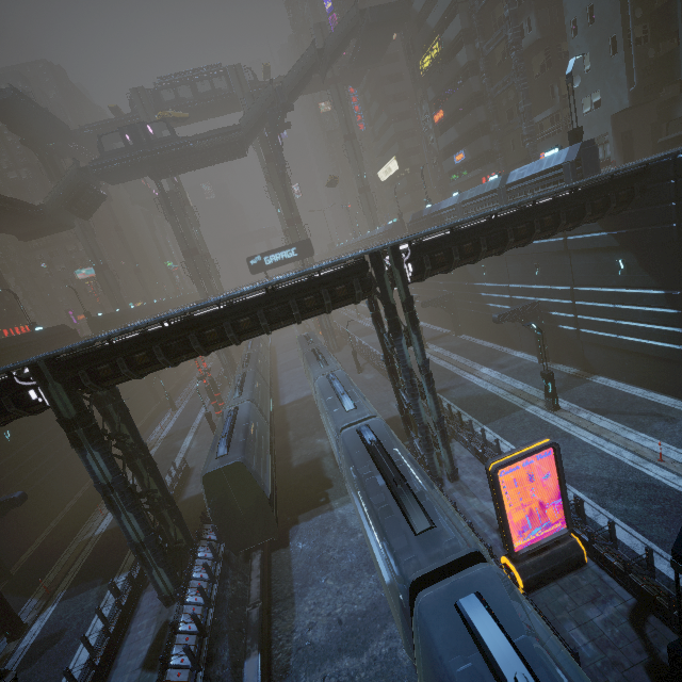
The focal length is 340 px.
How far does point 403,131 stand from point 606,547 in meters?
67.2

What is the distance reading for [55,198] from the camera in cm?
3994

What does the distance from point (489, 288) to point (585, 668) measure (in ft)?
84.0

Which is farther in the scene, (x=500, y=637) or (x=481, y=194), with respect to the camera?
(x=481, y=194)

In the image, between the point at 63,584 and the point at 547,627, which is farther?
the point at 63,584

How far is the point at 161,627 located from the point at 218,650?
3.12 metres

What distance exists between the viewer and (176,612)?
14.9m

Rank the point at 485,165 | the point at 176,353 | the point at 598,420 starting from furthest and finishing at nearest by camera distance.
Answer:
the point at 485,165 > the point at 598,420 > the point at 176,353

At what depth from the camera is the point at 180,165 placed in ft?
139

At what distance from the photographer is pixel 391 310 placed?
1473 cm

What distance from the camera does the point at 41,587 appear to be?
1909cm

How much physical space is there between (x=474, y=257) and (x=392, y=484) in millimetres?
10185

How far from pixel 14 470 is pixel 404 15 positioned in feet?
204

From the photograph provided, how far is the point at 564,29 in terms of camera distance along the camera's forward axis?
3180 cm

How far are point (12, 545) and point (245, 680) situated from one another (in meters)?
21.2

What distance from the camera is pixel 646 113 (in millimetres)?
28484

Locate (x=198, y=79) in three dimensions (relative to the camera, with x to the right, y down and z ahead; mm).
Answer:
(-23076, -42435, 55312)

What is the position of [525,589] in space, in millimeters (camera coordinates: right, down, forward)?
(6074, 8175, 11203)

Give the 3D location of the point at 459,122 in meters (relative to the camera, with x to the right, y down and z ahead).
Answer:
(14.19, -26.15, 40.72)

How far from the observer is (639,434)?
16438 mm

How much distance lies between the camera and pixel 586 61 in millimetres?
28234

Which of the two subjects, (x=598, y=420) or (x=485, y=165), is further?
(x=485, y=165)

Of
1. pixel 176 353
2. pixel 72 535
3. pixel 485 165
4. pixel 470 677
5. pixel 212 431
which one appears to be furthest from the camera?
pixel 485 165
